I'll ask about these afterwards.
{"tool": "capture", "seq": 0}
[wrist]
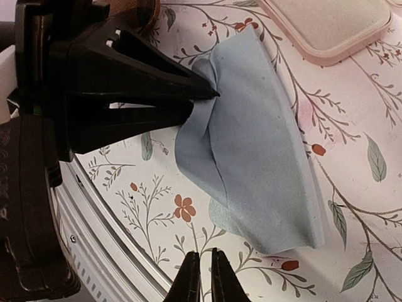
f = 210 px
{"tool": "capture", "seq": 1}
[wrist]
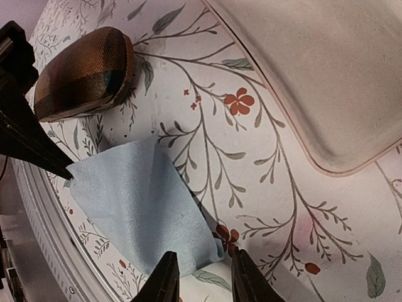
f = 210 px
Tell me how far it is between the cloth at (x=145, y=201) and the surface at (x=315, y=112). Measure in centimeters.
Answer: approx 9.7 cm
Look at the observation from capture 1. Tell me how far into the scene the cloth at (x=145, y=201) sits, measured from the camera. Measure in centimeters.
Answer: 11.2 cm from the camera.
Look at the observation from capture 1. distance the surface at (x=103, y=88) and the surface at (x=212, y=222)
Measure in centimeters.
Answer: I get 10.4 cm.
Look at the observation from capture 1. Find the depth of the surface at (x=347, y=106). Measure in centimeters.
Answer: The surface at (x=347, y=106) sits about 7.9 cm away.
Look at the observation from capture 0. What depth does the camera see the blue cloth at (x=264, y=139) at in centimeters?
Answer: Approximately 11.7 cm.
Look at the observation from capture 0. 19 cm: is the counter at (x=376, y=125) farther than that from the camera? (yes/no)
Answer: No.
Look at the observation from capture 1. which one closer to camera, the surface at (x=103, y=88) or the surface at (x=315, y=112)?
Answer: Pretty sure it's the surface at (x=315, y=112).
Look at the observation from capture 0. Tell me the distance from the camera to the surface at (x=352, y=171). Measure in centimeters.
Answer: 9.7 cm or so.
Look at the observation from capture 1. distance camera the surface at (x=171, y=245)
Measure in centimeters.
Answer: Looks like 11.6 cm.
